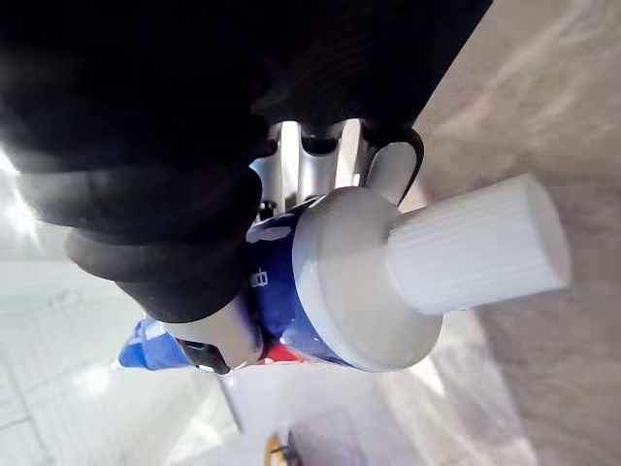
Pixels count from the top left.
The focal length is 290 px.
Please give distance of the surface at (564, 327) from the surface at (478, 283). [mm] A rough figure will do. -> The distance of the surface at (564, 327) from the surface at (478, 283) is about 113 mm.
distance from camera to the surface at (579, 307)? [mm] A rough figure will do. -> Measured from the camera, the surface at (579, 307) is 135 mm away.
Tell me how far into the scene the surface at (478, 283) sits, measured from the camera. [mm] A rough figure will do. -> The estimated depth of the surface at (478, 283) from the camera is 66 mm.
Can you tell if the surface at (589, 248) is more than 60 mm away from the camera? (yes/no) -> yes
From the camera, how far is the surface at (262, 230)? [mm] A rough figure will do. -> The depth of the surface at (262, 230) is 95 mm.
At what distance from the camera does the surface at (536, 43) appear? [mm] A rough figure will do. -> Looking through the camera, the surface at (536, 43) is about 137 mm away.
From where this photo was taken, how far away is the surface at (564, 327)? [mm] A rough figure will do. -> The photo places the surface at (564, 327) at a depth of 136 mm.
